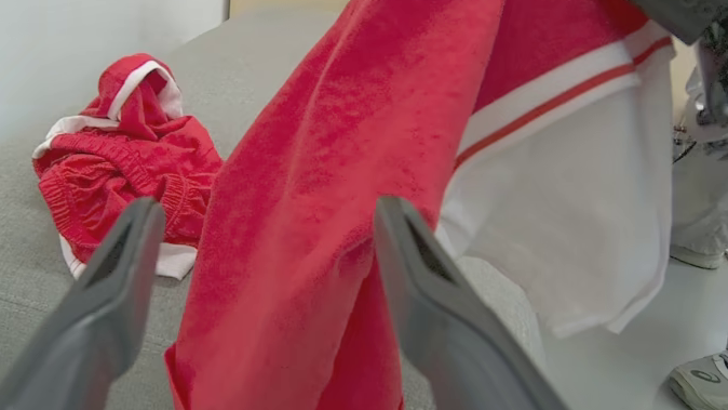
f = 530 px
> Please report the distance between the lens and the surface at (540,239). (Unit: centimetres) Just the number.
23.6
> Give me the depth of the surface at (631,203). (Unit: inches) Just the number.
8.6
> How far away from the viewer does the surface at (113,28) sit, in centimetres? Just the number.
98.0
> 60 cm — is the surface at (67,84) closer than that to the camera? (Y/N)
N
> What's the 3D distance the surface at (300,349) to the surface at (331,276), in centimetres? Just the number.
3.3
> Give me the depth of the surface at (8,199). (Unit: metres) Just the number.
0.392
